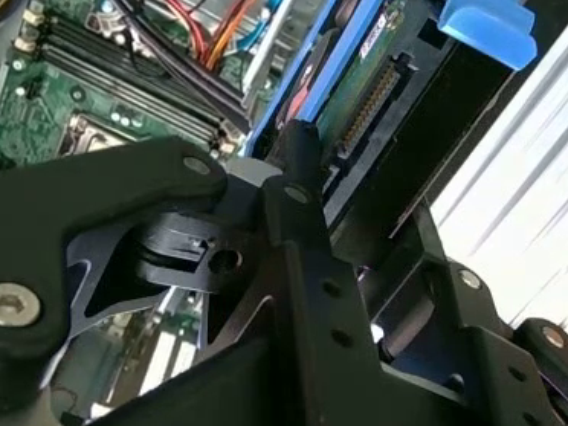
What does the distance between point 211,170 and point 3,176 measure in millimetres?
36

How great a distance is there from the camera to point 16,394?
0.222 ft

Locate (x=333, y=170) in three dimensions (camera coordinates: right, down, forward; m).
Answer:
(0.011, -0.010, 0.137)

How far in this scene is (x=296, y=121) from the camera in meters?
0.158

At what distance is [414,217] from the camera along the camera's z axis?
0.450ft

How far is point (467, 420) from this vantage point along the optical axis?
88mm

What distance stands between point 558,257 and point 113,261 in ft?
1.546

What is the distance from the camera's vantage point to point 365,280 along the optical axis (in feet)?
0.458

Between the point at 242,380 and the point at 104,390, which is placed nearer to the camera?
the point at 242,380

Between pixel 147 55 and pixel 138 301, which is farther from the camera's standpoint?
pixel 147 55

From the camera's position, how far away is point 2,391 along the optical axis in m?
0.067

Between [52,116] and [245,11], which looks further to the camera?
[52,116]

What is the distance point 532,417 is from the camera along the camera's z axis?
0.084 meters

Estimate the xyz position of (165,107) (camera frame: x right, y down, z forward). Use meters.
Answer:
(-0.084, -0.074, 0.432)

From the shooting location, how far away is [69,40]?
1.351 ft

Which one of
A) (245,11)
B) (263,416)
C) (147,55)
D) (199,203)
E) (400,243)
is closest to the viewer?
(263,416)

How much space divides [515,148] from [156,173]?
0.402 metres

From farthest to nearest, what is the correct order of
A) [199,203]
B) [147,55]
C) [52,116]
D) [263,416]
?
[52,116]
[147,55]
[199,203]
[263,416]

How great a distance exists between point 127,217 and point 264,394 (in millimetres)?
36

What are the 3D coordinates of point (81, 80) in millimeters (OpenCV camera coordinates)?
(-141, -92, 426)

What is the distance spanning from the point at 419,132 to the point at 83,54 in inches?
13.71

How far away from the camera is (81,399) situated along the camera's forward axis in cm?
42.5

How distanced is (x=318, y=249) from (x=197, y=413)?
39mm
